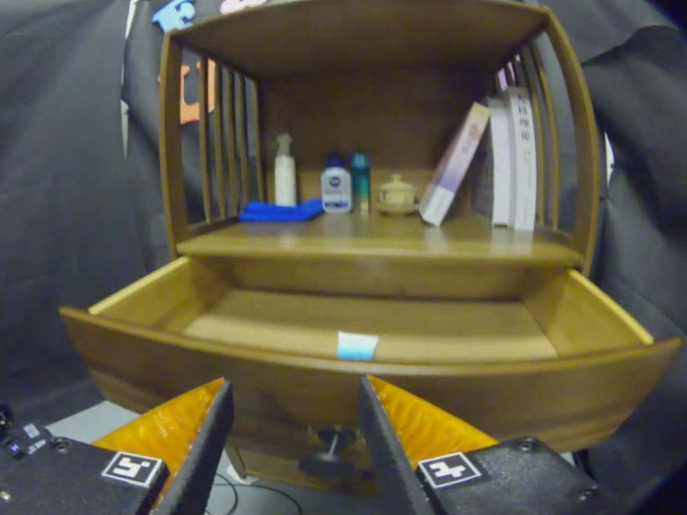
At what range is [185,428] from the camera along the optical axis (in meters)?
0.091

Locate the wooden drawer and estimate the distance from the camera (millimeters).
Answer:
(155,361), 173 millimeters

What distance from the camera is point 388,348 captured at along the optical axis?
14.45 inches

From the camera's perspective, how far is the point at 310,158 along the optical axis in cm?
67.2

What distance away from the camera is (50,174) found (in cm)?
64.5

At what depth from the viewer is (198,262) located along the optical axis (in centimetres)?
41.7

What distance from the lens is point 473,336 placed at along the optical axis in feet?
1.245

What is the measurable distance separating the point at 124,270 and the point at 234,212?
714mm

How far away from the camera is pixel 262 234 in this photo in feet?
1.579

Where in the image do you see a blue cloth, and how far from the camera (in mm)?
[281,211], 579 mm

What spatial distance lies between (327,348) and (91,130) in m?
1.139

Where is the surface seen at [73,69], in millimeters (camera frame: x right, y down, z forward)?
(-934, -796, 615)

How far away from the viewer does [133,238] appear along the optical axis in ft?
3.273

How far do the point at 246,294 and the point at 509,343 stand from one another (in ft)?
1.338

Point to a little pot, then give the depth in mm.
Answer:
[396,194], 589 mm

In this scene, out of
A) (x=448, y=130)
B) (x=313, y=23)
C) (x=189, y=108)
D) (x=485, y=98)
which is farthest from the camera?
(x=189, y=108)

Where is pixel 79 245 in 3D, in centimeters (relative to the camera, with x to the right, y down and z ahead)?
(-85.8, -4.5, 78.6)

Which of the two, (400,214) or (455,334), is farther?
(400,214)

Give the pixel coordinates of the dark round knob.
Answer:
[332, 452]

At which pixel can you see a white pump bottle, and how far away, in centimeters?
[285, 172], 64.2 centimeters

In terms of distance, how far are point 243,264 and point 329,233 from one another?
0.502 feet

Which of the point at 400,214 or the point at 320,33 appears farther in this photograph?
the point at 400,214
